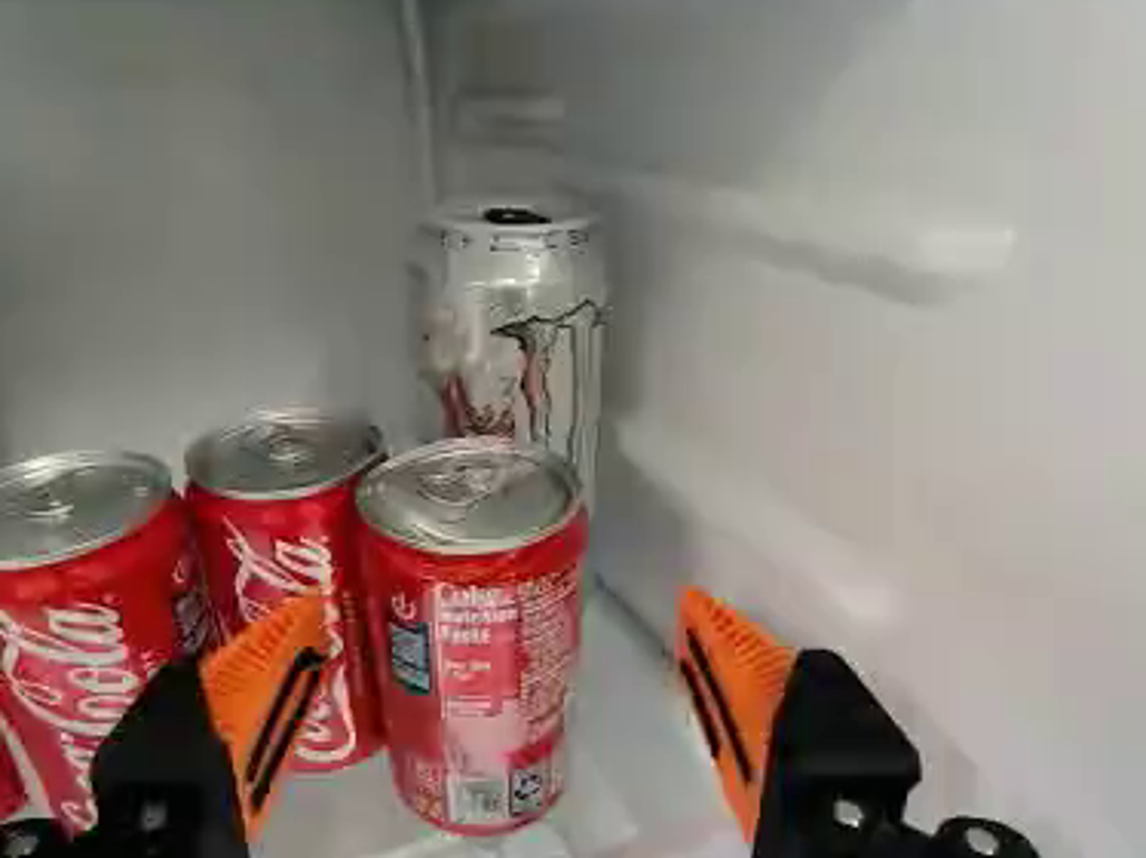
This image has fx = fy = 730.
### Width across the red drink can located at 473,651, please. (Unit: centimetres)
5.4 cm

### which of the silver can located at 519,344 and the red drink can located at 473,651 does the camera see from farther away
the silver can

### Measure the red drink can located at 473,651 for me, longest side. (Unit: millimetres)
110 mm

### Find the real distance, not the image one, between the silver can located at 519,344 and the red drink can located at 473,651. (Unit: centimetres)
9.2 cm

